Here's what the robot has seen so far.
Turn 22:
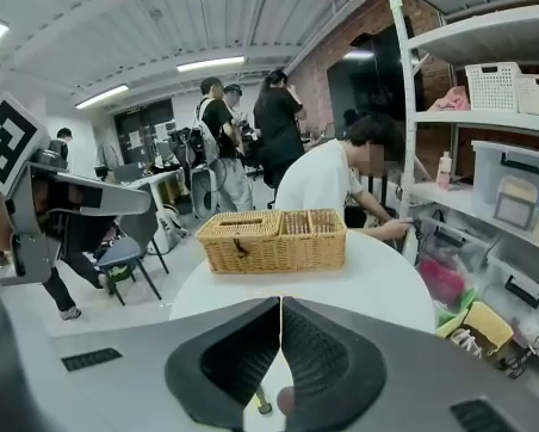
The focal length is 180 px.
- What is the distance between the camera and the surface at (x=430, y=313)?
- about 20.3 cm
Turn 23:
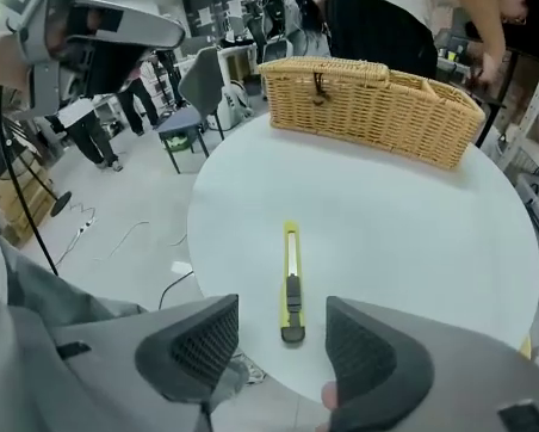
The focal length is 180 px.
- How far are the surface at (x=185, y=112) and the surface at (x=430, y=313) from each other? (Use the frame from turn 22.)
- about 596.5 cm
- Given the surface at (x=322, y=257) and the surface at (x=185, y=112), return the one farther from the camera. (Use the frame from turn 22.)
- the surface at (x=185, y=112)
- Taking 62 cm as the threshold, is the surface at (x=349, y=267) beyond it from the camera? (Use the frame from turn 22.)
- no
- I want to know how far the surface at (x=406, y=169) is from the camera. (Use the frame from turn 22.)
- about 89.5 cm
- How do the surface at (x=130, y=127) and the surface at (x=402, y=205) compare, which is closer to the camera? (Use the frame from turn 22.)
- the surface at (x=402, y=205)
